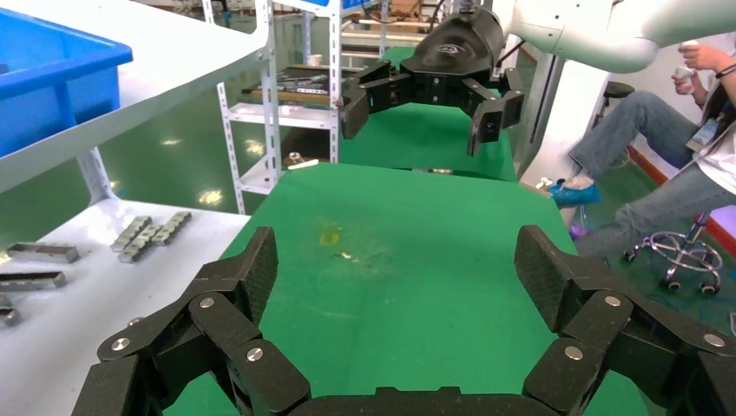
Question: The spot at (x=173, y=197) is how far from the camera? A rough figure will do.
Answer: The spot at (x=173, y=197) sits about 207 cm away.

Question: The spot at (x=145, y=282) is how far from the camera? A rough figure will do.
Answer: The spot at (x=145, y=282) sits about 64 cm away.

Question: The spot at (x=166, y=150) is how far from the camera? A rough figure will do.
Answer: The spot at (x=166, y=150) sits about 250 cm away.

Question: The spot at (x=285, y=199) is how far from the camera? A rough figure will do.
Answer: The spot at (x=285, y=199) sits about 72 cm away.

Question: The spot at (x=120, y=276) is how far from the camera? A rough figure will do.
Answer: The spot at (x=120, y=276) sits about 65 cm away.

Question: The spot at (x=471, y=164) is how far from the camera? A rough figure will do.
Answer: The spot at (x=471, y=164) sits about 141 cm away.

